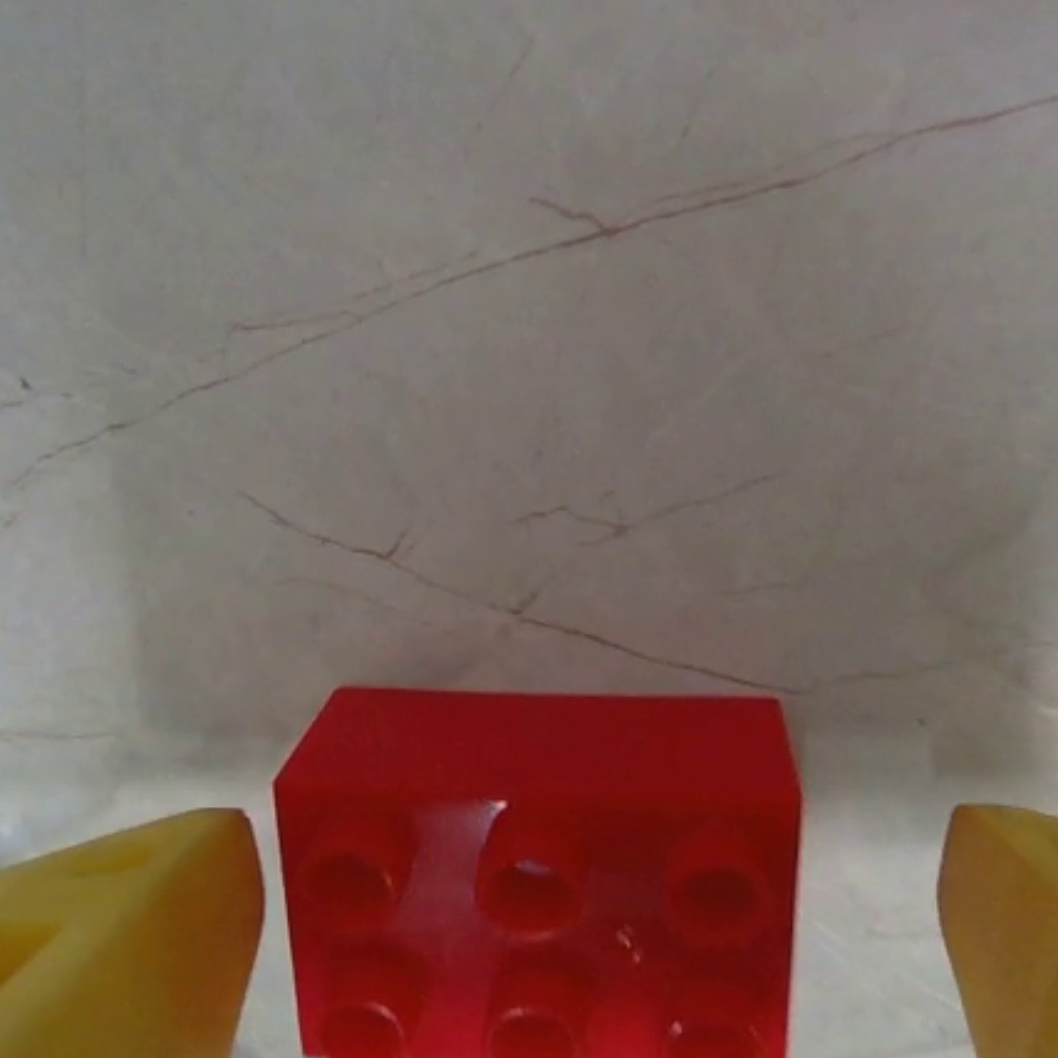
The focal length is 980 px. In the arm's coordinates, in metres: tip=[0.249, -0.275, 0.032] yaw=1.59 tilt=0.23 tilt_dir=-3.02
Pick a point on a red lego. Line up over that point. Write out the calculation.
Red lego: at (541, 888)
Where the gripper would land: (598, 861)
Offset right in the image: about -0.005 m
Offset up in the image: about 0.000 m
Image right, in the arm's axes = (cos(yaw), sin(yaw)) = (cos(1.59), sin(1.59)) = (-0.019, 1.000)
Image up, in the arm's axes = (-sin(yaw), cos(yaw)) = (-1.000, -0.019)
Move = offset right * image right + offset up * image up = -0.005 * (-0.019, 1.000) + 0.000 * (-1.000, -0.019) = (0.000, -0.005) m
New position = tip + move = (0.249, -0.275) + (0.000, -0.005) = (0.249, -0.280) m
Length of the move = sqrt(0.000^2 + (-0.005)^2) = 0.005 m
Already lined up (within 0.02 m)? 0.005 < 0.02, so yes
